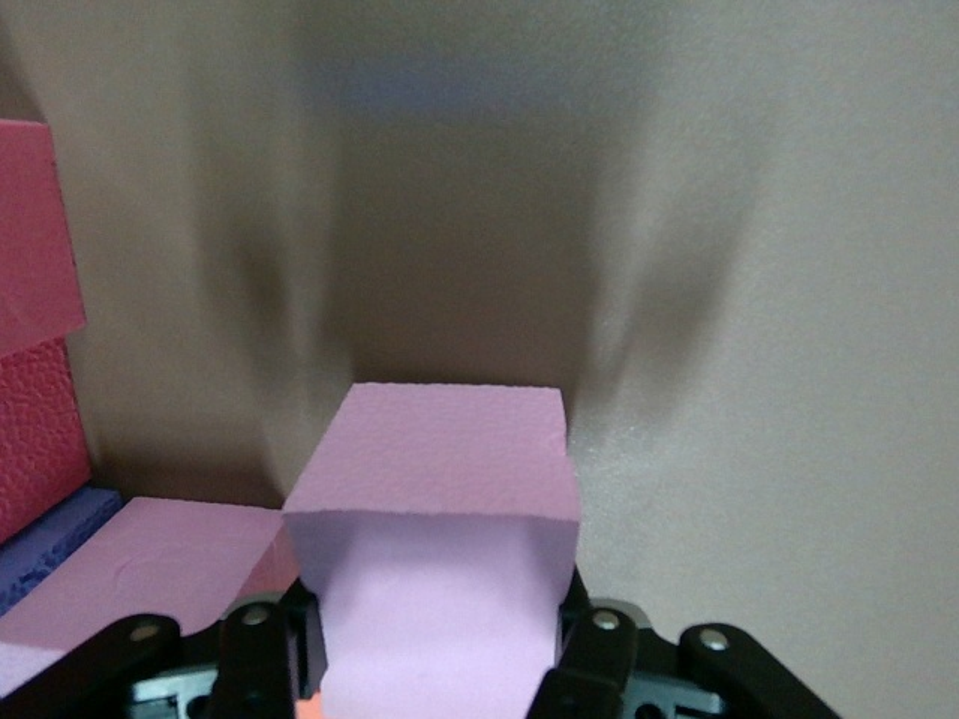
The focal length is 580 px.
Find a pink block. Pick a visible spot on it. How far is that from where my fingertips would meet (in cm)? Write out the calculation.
Where the fingertips would meet: pixel (447, 585), depth ~ 16.4 cm
Pink block: pixel (41, 307), depth ~ 16.5 cm
Ahead = object depth - fingertip depth = 16.5 - 16.4 = 0.1 cm
Right of the fingertips ~ -11.6 cm
Down from the fingertips ~ -7.9 cm
Distance = sqrt(ahead**2 + right**2 + down**2) = sqrt(0.1**2 + (-11.6)**2 + (-7.9)**2) = 14.0 cm
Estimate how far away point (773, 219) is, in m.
0.14
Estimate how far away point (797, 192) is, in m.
0.14
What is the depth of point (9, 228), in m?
0.15
